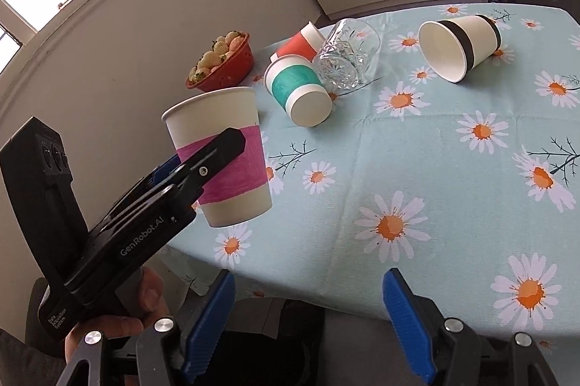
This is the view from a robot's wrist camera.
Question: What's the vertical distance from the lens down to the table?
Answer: The camera is at 207 mm.

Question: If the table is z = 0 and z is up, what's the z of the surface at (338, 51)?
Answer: It's 59 mm up.

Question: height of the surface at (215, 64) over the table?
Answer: Its height is 76 mm.

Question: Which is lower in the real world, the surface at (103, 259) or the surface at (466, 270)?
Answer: The surface at (466, 270) is lower.

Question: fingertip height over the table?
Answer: I'd estimate 93 mm.

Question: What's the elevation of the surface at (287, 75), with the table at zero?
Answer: It's 64 mm up.

